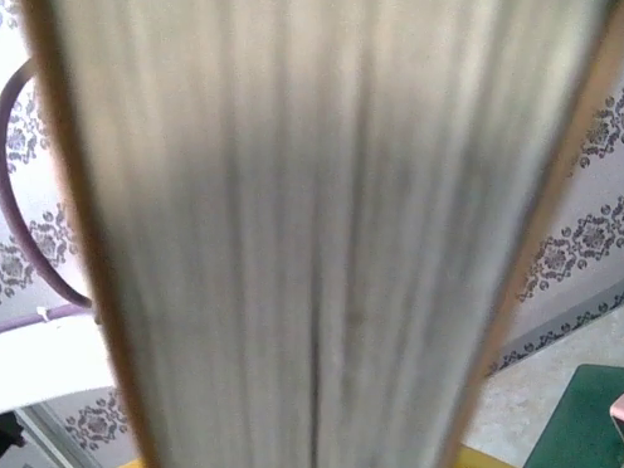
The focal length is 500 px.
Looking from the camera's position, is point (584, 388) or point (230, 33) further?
point (584, 388)

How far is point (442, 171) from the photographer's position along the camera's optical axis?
4.8 centimetres

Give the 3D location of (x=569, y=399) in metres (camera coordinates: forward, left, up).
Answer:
(0.535, -0.276, -0.178)

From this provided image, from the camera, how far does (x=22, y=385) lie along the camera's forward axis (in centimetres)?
33.7

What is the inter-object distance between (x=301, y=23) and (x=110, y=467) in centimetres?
77.9

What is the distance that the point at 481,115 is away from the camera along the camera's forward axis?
0.047 meters

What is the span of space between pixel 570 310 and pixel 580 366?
0.176 metres

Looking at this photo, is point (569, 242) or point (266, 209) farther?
point (569, 242)

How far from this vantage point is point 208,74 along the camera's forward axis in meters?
0.046

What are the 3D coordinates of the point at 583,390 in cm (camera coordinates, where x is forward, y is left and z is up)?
(53.4, -29.0, -16.8)

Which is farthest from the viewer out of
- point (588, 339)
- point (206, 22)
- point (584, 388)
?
point (588, 339)

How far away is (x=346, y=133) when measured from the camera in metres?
0.047

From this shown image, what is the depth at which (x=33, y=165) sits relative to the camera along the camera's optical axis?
1.950ft

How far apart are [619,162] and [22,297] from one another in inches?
32.65

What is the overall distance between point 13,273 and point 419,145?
0.720 m

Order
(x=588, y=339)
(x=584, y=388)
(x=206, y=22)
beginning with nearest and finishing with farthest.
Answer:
(x=206, y=22), (x=584, y=388), (x=588, y=339)

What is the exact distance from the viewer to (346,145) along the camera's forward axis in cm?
4.7

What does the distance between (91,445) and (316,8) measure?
2.506 feet

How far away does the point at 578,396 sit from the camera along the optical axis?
1.742 ft

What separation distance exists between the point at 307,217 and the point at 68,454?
75.0 cm

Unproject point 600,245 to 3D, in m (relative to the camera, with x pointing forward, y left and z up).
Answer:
(0.715, -0.408, -0.017)

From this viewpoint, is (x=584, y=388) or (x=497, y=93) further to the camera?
(x=584, y=388)

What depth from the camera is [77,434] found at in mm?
660
